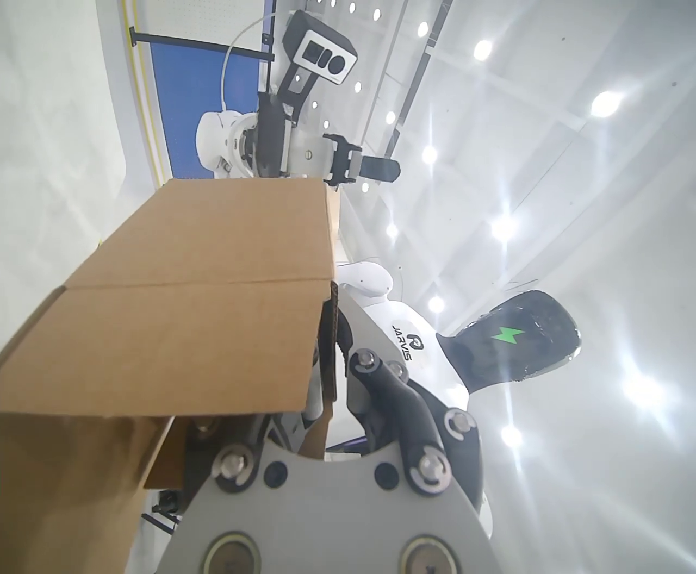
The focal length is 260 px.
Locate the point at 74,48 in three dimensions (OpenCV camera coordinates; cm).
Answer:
(-35.5, -33.4, 30.3)

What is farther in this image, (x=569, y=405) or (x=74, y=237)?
(x=569, y=405)

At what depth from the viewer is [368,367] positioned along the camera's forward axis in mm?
85

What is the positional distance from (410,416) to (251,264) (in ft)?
0.197

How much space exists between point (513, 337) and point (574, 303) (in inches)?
159.53

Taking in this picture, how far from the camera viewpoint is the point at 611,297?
9.739ft

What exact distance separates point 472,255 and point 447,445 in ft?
17.375

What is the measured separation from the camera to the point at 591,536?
2.651 metres

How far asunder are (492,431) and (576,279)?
255.4 centimetres

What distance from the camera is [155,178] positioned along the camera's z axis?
2.681m

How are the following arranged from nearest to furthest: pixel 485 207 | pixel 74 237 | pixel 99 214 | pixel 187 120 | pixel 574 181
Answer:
pixel 74 237 < pixel 99 214 < pixel 187 120 < pixel 574 181 < pixel 485 207

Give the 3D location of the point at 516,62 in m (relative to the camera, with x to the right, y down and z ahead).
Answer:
(2.667, -3.317, 3.456)

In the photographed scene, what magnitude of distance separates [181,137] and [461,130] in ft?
14.376

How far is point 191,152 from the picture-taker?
2.730m

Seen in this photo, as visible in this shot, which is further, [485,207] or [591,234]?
[485,207]

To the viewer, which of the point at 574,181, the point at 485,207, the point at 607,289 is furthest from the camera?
the point at 485,207

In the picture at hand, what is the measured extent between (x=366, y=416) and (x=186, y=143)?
3.393m

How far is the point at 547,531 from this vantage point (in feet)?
10.253

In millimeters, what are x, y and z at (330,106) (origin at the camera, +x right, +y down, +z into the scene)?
(-47, -4681, 6415)

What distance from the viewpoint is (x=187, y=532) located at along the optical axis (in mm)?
46

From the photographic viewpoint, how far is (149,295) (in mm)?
66

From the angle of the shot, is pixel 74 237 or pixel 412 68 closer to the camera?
pixel 74 237

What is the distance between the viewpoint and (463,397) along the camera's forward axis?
0.495 metres
